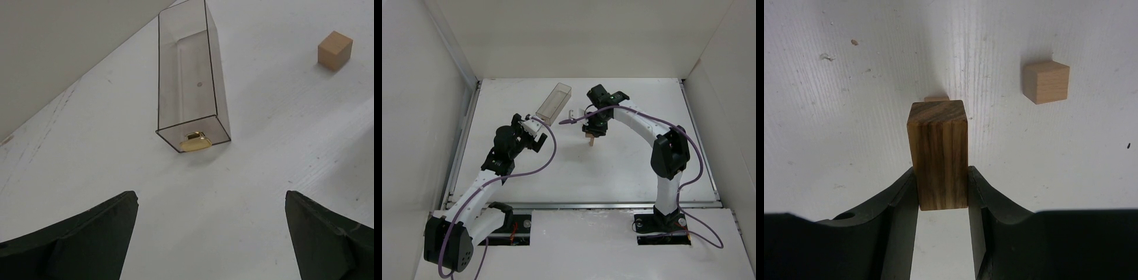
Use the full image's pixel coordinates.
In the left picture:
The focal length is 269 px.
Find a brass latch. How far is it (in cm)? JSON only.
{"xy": [195, 140], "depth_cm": 32.9}
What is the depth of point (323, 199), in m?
0.299
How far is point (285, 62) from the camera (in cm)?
38.0
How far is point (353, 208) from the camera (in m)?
0.285
